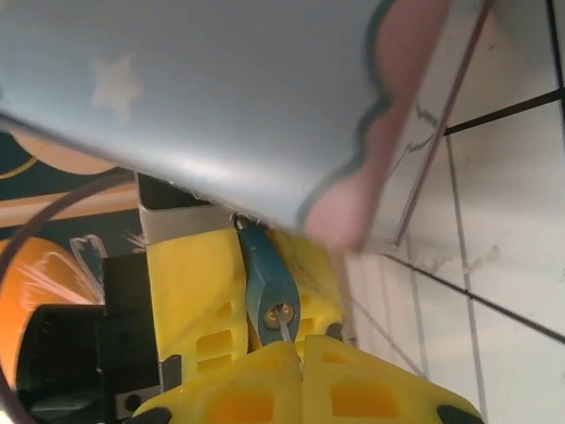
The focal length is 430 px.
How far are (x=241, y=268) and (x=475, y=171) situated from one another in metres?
0.168

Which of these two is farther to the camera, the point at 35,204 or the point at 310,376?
the point at 35,204

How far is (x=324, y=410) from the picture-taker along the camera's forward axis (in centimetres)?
6.3

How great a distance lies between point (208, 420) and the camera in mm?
64

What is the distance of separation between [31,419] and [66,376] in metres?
0.028

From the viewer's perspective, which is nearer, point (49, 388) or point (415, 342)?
point (49, 388)

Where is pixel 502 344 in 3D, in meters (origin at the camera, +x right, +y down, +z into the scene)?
(0.118, 0.071, 0.227)

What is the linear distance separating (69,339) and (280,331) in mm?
162

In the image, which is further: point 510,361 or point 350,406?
point 510,361

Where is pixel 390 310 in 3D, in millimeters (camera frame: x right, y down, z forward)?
(114, 103, 448)

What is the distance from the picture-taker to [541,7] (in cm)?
15.7

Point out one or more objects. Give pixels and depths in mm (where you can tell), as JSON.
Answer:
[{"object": "key", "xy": [285, 335]}, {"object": "padlock", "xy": [268, 281], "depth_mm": 104}]

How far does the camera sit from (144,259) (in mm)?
180

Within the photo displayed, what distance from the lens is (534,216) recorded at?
0.601ft

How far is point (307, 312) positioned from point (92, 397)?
0.167m

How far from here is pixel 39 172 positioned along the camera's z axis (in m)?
0.718

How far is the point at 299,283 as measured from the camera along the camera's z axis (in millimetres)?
115

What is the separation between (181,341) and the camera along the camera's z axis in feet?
0.374
